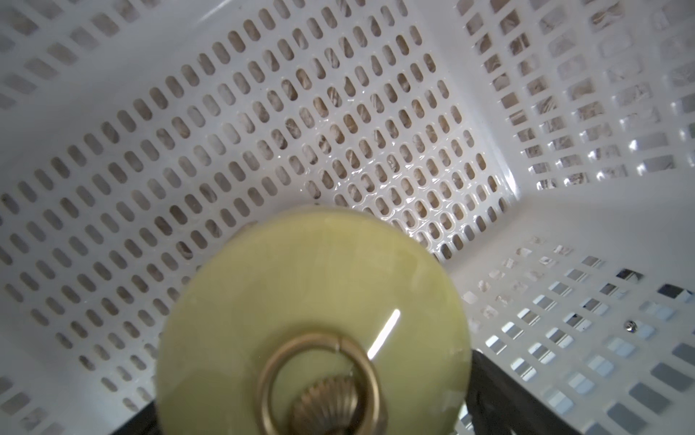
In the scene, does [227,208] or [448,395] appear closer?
[448,395]

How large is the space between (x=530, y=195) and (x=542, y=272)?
0.158 ft

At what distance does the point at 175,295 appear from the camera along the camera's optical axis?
134 mm

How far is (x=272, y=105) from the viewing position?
13.1cm

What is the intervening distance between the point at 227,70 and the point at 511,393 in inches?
6.67

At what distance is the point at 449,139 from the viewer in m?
0.150

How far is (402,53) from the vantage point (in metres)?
0.139

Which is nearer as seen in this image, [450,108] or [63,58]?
[63,58]

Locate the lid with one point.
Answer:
(312, 301)

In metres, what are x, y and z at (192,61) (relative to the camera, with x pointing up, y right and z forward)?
(0.077, -0.075, 0.122)

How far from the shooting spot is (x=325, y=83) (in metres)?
0.134

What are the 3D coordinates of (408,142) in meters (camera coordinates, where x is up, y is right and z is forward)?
(0.047, 0.039, 0.146)

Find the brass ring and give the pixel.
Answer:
[320, 380]

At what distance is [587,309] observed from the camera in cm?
11.5

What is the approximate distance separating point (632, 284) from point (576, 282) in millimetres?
19

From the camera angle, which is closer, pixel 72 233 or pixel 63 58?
pixel 63 58

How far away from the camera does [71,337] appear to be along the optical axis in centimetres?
12.7

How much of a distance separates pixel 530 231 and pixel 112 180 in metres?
0.240

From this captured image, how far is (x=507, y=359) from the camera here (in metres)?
0.117
